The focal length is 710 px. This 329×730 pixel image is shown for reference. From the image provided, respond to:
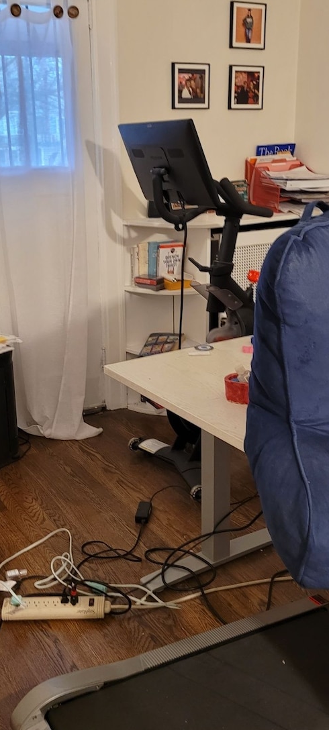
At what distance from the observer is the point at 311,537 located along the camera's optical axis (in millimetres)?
1223

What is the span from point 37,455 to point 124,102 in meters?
1.65

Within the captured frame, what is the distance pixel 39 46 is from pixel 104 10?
1.26 feet

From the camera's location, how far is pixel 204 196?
239 centimetres

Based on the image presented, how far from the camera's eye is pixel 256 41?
3577mm

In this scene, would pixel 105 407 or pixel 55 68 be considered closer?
pixel 55 68

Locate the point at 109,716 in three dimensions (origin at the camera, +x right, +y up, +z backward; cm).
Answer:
(-11, -73, -149)

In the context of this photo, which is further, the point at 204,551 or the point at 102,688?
the point at 204,551

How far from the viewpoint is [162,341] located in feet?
11.4

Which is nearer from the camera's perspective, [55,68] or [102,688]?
[102,688]

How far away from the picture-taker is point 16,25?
288cm

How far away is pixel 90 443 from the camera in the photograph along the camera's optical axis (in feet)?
10.7

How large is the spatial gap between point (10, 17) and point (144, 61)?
2.20 ft

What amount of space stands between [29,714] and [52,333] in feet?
6.65

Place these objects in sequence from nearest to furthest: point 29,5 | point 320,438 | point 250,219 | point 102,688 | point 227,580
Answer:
point 320,438 → point 102,688 → point 227,580 → point 29,5 → point 250,219

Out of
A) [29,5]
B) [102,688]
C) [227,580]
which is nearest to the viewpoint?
[102,688]

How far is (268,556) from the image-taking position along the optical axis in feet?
7.74

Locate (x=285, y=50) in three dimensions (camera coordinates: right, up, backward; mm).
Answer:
(631, 1638, -3711)

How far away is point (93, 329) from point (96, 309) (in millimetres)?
100

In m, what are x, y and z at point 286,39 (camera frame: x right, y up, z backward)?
(0.63, 1.69, -3.70)

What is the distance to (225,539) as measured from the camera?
7.51 feet

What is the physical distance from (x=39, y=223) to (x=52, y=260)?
0.17 m

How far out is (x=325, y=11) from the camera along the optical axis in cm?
354
